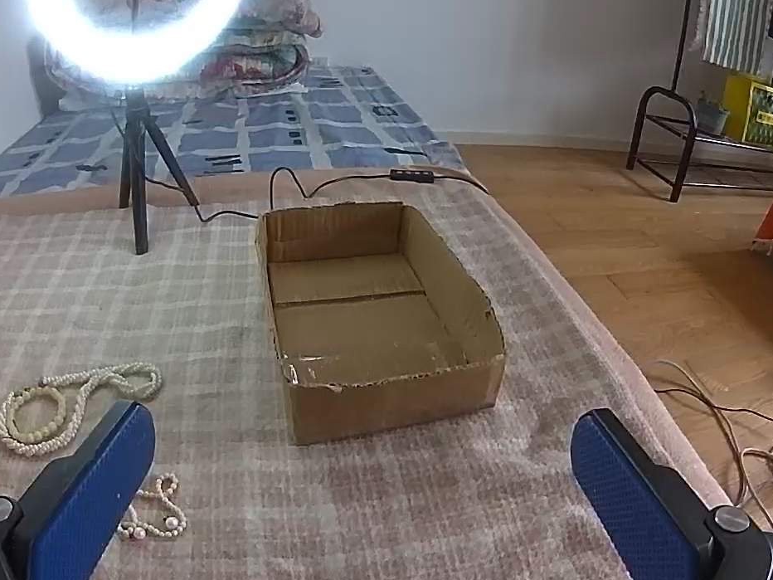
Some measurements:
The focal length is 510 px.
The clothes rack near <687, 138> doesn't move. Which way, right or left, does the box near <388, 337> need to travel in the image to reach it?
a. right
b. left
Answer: a. right
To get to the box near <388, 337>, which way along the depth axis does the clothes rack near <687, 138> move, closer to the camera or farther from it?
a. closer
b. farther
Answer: a. closer
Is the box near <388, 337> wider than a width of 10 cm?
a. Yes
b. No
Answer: a. Yes
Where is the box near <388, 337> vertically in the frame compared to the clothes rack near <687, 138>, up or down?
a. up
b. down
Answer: b. down
